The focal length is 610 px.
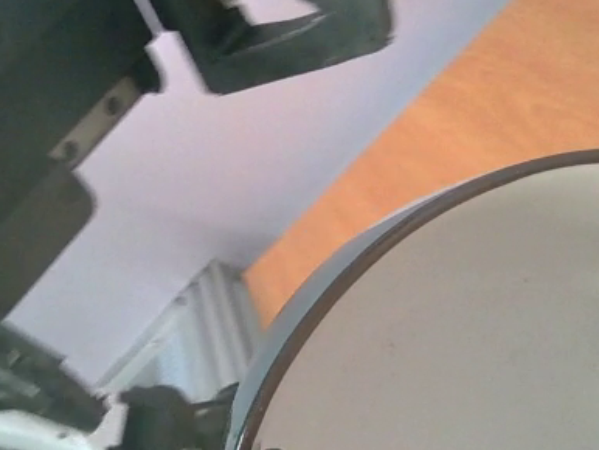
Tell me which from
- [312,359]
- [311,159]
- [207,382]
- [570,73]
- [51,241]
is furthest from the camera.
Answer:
[311,159]

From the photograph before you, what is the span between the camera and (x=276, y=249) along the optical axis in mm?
715

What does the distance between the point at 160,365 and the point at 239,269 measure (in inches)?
6.47

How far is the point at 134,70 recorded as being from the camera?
7.20 inches

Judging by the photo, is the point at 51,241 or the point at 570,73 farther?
the point at 570,73

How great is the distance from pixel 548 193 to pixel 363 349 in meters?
0.04

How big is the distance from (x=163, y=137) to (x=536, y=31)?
38.9 cm

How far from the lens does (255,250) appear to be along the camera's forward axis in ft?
2.66

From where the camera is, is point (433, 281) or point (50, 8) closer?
point (433, 281)

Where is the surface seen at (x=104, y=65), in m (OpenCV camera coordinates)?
(-0.056, -0.046, 0.173)

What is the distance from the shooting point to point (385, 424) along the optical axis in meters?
0.12

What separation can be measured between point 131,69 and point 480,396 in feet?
0.43

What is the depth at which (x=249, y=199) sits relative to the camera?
768 millimetres

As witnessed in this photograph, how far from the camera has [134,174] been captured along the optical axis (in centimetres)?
70.6

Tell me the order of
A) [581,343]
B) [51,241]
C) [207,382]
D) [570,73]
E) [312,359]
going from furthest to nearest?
[207,382] > [570,73] > [51,241] > [581,343] > [312,359]

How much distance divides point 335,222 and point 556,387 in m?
0.52

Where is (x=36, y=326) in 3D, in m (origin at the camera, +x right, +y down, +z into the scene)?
(-0.353, 0.136, 0.778)

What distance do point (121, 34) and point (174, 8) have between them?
0.02 meters

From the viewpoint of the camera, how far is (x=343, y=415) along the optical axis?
117 millimetres

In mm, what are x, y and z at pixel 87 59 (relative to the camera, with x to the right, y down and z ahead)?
(-59, -46, 167)

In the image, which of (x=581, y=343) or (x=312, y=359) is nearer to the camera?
(x=312, y=359)

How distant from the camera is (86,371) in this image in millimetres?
845

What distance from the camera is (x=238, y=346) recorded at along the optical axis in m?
0.67
